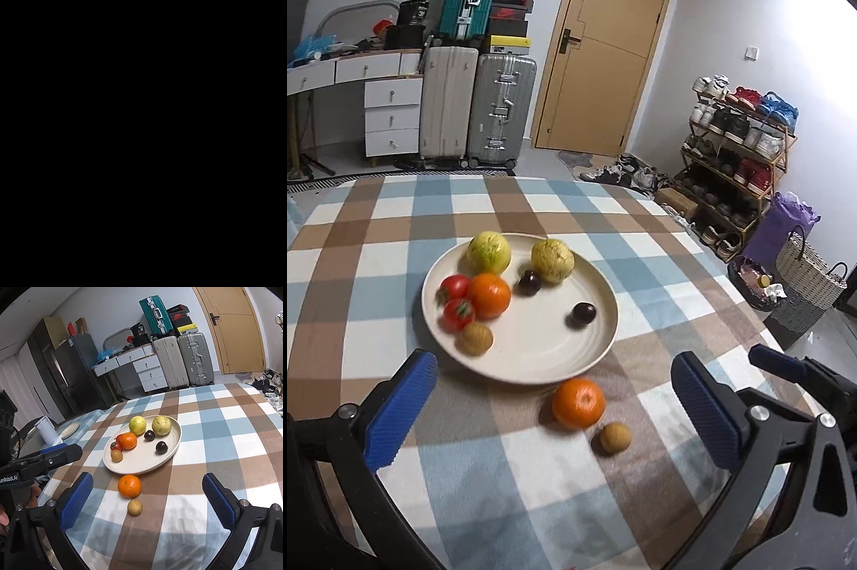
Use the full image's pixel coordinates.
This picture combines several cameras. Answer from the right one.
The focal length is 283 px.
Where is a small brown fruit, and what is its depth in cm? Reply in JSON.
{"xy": [477, 339], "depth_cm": 22.0}
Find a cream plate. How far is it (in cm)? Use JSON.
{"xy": [598, 340], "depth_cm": 26.6}
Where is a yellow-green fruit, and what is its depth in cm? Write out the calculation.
Location: (488, 252)
Edge pixels: (465, 253), (511, 253)
Size in pixels = 511 - 465 = 46 px
Actual size: about 4.9 cm
Depth = focal length * actual size / size in pixels = 283 * 4.9 / 46 = 30.1 cm
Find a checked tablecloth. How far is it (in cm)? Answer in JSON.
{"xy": [332, 313], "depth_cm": 22.1}
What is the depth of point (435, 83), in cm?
119.4
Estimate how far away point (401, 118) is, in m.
1.264
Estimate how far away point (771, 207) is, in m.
1.106
